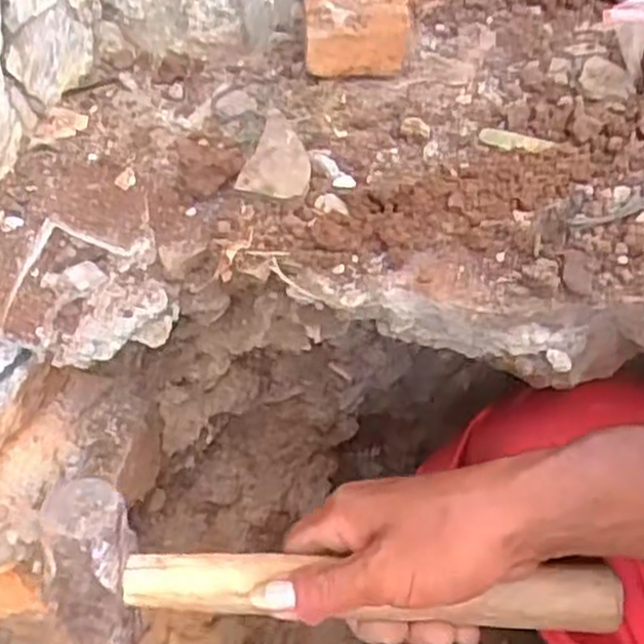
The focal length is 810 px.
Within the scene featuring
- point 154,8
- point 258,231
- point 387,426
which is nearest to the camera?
point 258,231

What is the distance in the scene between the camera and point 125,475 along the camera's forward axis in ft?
1.513

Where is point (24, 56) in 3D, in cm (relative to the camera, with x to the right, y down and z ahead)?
(-17.4, -15.5, 47.5)

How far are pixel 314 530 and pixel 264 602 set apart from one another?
0.148 ft

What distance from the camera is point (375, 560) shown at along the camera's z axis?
37.5 cm

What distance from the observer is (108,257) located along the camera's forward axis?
0.437m

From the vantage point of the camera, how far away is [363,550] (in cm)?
38.7

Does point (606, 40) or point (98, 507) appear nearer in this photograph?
point (98, 507)

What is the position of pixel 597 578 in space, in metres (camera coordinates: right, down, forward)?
(0.136, 0.127, 0.401)

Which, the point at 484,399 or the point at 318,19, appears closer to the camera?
the point at 318,19

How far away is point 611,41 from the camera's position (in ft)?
1.675

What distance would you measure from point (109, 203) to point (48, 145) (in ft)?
0.214

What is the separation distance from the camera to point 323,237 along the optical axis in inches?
16.35

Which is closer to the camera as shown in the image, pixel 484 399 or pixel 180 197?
pixel 180 197

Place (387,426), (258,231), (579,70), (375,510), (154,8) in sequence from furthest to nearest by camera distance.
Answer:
(387,426)
(154,8)
(579,70)
(258,231)
(375,510)

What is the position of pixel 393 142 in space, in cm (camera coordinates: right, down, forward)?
(4.3, -10.7, 47.7)

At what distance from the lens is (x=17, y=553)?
0.434 metres

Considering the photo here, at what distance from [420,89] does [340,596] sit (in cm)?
30.9

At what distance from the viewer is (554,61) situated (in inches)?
19.73

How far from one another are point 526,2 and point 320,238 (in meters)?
0.279

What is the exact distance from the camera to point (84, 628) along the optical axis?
0.408 m

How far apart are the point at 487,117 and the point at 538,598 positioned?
27.1cm

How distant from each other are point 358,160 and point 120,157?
14.1cm
